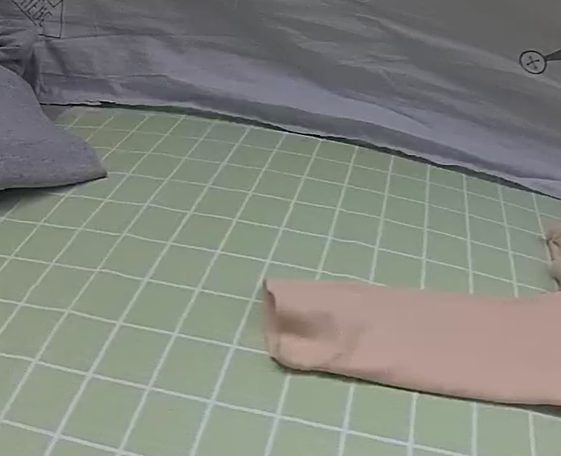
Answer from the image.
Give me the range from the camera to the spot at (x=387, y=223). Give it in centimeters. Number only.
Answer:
50.8
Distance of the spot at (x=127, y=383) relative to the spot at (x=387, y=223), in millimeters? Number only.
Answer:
267
